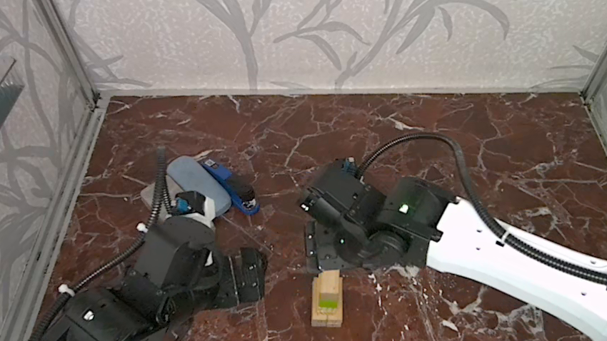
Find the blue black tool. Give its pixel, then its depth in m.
(241, 194), 1.012 m
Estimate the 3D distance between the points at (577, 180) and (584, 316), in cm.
69.9
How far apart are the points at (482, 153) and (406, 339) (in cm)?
45.1
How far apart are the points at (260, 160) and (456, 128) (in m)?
0.444
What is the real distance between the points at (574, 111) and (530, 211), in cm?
32.4
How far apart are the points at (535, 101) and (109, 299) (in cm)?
105.1
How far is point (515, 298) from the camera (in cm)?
50.1
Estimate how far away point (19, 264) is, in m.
1.001
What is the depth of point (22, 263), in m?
1.010
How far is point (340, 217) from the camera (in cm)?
58.1
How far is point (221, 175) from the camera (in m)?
1.042
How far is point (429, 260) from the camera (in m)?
0.523
